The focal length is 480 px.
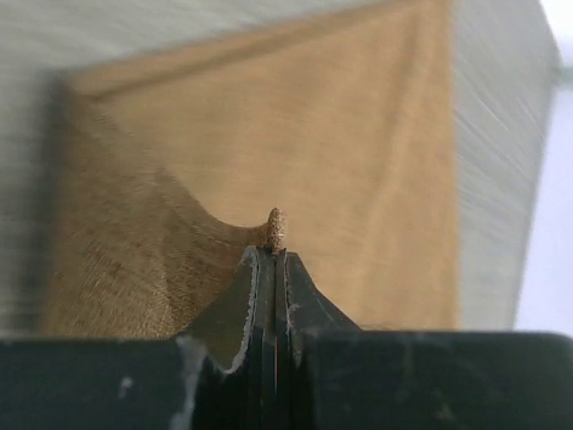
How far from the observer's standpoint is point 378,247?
0.354m

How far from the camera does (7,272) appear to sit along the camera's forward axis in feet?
0.509

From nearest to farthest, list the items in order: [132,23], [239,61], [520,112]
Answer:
[132,23] < [239,61] < [520,112]

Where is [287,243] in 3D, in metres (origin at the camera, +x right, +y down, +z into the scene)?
(0.000, 0.016, 0.269)

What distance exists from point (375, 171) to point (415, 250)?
4.17 inches

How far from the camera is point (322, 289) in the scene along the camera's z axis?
11.98 inches

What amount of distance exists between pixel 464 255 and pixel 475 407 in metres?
0.519

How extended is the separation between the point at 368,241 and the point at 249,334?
0.876 feet

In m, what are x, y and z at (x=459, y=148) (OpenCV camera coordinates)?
(0.169, -0.065, 0.464)

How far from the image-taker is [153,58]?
187mm

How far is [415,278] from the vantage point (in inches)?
16.39

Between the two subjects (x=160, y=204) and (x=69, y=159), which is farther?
(x=160, y=204)

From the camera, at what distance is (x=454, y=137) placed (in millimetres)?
452

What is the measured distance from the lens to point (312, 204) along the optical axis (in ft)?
0.932

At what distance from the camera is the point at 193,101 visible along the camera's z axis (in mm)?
205

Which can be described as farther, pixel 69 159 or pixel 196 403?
pixel 69 159

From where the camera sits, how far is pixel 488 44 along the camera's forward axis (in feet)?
1.627

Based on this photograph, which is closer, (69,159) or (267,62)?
(69,159)

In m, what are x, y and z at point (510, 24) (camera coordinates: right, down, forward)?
(0.262, -0.222, 0.548)

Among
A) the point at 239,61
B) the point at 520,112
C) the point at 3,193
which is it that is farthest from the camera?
the point at 520,112

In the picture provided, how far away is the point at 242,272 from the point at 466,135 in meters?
0.417

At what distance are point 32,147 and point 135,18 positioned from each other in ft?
0.206
